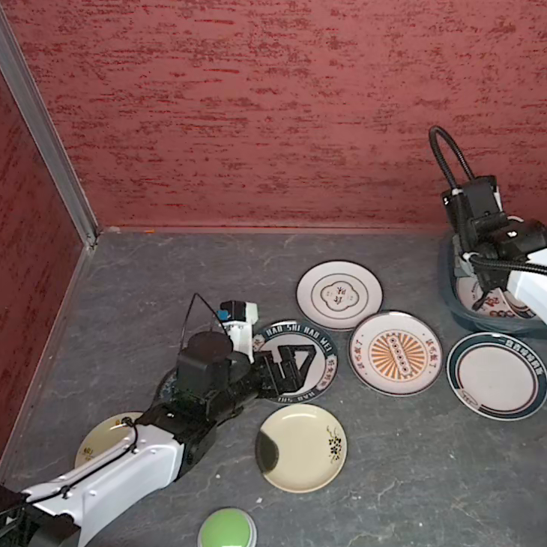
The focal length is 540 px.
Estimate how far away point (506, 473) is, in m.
0.894
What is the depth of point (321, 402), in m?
0.967
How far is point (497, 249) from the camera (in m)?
0.635
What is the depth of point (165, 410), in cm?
67.1
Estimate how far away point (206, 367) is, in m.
0.652
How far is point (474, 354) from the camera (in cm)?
102.9
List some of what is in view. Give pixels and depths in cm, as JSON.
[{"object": "green push button", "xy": [227, 537], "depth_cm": 80.1}, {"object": "green rim hao shi plate", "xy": [321, 375], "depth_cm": 99.8}, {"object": "white plate black line motif", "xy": [339, 293], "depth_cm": 112.7}, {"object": "cream yellow plate", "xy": [313, 445], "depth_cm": 91.7}, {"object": "orange sunburst white plate", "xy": [390, 350], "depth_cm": 103.6}]
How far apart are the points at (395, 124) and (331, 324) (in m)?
0.412
